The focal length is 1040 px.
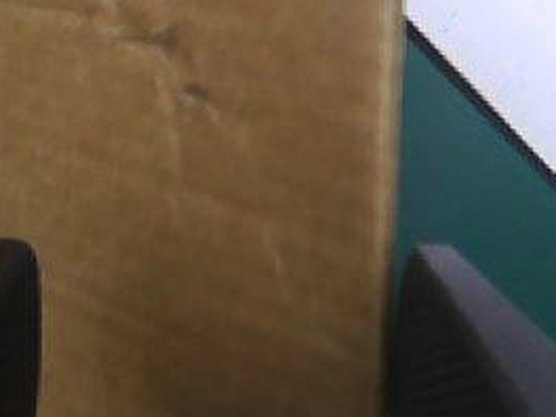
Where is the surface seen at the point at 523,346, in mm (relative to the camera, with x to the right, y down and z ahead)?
(22, 12, 100)

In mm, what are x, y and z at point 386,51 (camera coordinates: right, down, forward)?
(11, -16, 107)

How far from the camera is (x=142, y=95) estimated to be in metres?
0.143

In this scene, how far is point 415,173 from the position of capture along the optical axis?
22.9 centimetres

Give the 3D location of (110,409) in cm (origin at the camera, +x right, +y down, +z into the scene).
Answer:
(-2.5, 3.0, 16.2)

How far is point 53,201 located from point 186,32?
1.93 inches

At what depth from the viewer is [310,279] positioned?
0.403 feet

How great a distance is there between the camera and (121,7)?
144 millimetres

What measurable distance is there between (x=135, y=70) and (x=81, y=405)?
0.057 meters

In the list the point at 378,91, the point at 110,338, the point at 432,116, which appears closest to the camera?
the point at 378,91

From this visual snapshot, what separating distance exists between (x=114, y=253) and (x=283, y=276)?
0.126ft

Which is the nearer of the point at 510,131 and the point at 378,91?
the point at 378,91

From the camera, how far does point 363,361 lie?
120 mm

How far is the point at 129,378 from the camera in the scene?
15.6 centimetres

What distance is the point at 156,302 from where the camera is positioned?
0.485 feet

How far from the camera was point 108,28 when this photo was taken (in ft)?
0.485

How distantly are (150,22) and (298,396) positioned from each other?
0.052 meters

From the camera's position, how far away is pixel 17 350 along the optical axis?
0.365 feet

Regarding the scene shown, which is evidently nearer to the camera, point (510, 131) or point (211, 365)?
point (211, 365)

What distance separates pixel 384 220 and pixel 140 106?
0.047m

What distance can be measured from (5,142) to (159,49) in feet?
0.187

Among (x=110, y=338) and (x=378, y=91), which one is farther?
(x=110, y=338)

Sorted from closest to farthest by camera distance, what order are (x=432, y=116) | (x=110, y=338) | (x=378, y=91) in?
(x=378, y=91), (x=110, y=338), (x=432, y=116)
